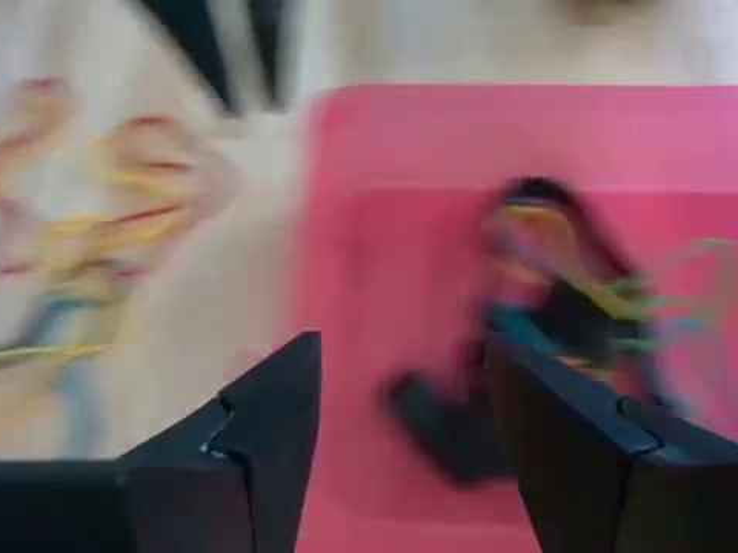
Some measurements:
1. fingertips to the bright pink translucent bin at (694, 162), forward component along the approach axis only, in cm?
About 15.2 cm.
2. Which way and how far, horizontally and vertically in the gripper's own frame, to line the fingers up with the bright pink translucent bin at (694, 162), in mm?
You'd move 148 mm to the right and 22 mm up.
